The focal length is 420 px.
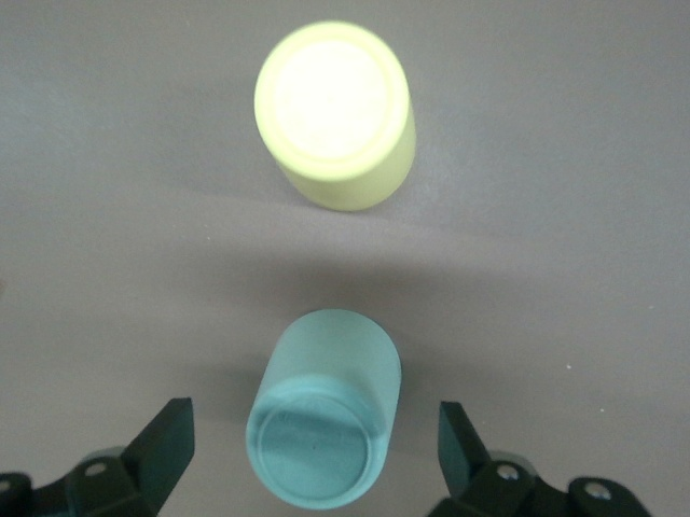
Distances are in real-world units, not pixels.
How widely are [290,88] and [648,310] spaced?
22.1cm

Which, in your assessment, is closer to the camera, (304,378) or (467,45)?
(304,378)

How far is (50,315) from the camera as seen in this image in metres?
0.25

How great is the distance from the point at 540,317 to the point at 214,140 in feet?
0.68

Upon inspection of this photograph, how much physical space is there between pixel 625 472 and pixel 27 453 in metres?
0.36

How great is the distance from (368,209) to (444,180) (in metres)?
0.04

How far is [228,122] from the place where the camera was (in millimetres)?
234

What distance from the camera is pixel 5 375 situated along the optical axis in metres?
0.26

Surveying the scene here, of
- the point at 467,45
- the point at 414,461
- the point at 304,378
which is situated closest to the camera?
the point at 304,378

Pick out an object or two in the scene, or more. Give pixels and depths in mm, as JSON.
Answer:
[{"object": "mint cup", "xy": [335, 367], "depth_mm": 171}, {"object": "yellow cup", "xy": [335, 113], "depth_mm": 148}]

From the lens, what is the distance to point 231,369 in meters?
0.25

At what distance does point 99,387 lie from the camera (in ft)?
0.83

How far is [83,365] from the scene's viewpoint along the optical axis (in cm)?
25.3

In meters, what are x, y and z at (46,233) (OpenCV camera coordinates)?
(-0.179, -0.016, 0.246)

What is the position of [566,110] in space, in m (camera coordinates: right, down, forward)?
(0.117, -0.080, 0.221)

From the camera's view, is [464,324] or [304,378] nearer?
[304,378]

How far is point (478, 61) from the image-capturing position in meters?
0.22

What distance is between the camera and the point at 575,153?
22.3 centimetres
